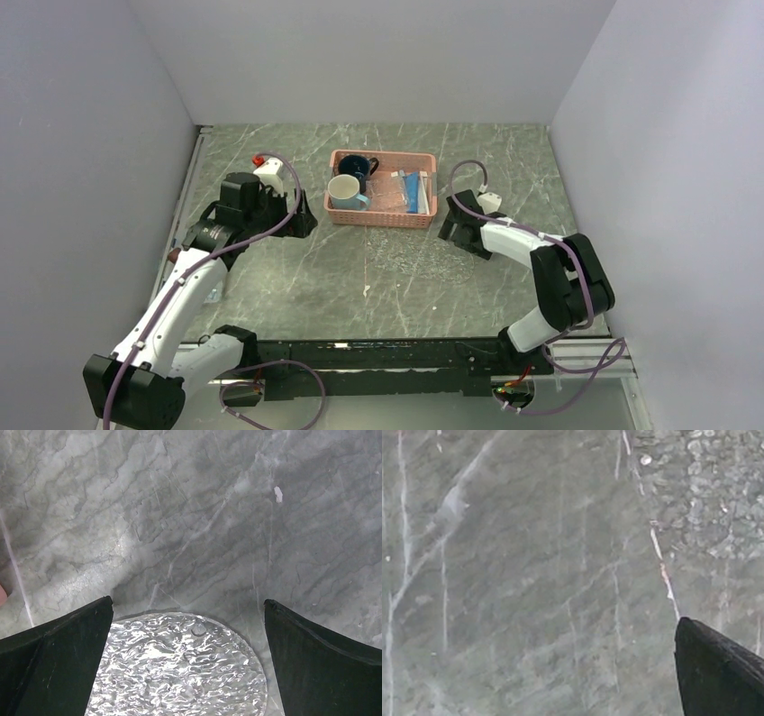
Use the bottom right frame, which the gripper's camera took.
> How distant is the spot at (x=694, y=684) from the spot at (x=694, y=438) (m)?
0.272 m
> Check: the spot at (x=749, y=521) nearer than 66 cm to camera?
yes
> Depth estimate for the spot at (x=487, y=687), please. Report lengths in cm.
33.4 cm
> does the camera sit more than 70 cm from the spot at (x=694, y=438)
no
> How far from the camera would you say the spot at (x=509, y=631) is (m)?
0.339 m
